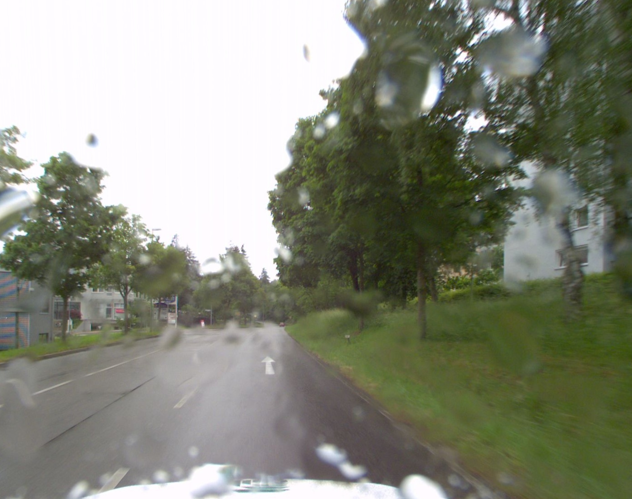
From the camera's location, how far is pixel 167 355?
15.4m

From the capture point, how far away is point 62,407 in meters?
6.46

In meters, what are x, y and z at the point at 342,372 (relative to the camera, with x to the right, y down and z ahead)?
(0.64, 3.22, 11.65)

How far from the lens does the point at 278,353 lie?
1745cm

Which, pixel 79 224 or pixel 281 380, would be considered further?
pixel 79 224

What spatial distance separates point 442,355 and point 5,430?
1045 cm

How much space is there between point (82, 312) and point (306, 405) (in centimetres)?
6582

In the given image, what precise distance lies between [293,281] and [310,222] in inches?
392

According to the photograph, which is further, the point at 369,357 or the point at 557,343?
the point at 369,357

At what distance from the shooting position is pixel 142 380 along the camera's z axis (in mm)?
9327

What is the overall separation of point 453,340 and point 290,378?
5.57 m

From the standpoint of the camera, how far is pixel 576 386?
295 inches

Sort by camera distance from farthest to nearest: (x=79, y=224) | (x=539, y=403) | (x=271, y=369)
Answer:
(x=79, y=224), (x=271, y=369), (x=539, y=403)

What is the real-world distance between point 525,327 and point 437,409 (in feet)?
15.3

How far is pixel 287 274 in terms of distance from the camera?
106 feet

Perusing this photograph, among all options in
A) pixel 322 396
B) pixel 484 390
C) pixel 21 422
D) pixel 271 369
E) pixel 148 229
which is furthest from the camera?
pixel 148 229

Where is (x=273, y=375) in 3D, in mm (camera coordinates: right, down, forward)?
(-1114, 3097, 10705)

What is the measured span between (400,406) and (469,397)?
2.23 metres

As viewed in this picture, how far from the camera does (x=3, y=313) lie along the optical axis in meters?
27.8

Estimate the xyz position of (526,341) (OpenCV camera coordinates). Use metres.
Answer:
(4.39, 2.02, 10.18)

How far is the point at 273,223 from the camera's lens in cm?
3581

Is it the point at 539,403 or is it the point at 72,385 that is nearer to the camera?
the point at 539,403

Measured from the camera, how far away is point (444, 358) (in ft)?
39.9
